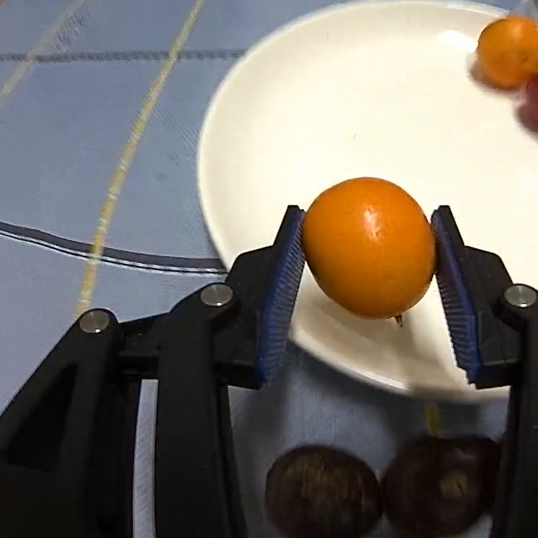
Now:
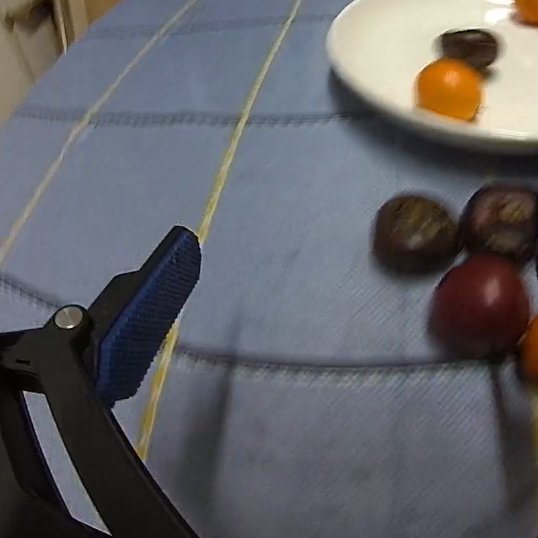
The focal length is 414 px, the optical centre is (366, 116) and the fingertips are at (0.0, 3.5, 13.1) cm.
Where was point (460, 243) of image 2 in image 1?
[383, 509]
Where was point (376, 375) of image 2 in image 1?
out of view
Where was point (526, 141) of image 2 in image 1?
[475, 393]
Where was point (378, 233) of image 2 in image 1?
[272, 506]
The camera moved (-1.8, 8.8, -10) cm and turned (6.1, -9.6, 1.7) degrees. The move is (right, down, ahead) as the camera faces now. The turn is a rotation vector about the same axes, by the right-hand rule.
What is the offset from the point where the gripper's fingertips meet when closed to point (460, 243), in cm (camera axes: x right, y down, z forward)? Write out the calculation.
In image 1: (383, 509)
Lens distortion: too large to triangulate
Depth by eye ≈ 17.7 cm
Right of the camera ≈ 4.2 cm
Down from the camera ≈ 5.7 cm
Offset = (right, down, depth) − fingertips = (4.2, 5.7, 17.7) − (0.0, 3.5, 13.1) = (4.2, 2.2, 4.6) cm
Is that point where the fingertips would close? no
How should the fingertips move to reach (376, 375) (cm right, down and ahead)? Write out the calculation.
In image 1: out of view, so can't triangulate
Depth by eye ≈ 14.1 cm
Right of the camera ≈ 0.4 cm
Down from the camera ≈ 10.3 cm
Offset = (right, down, depth) − fingertips = (0.4, 10.3, 14.1) − (0.0, 3.5, 13.1) = (0.4, 6.8, 1.0) cm
Is that point where the fingertips would close? no
